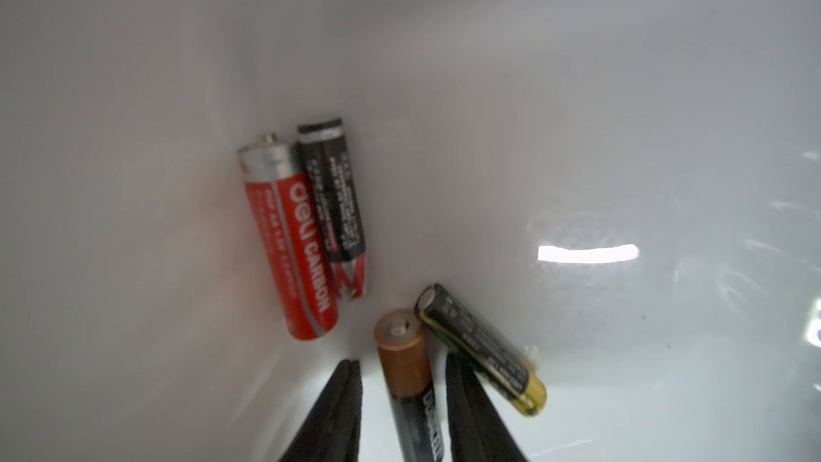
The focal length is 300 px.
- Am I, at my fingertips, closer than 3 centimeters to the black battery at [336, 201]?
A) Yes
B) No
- B
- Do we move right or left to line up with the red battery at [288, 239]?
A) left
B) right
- A
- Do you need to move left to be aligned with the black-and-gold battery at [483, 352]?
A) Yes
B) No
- B
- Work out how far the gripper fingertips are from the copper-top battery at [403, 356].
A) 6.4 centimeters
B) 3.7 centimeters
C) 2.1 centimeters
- C
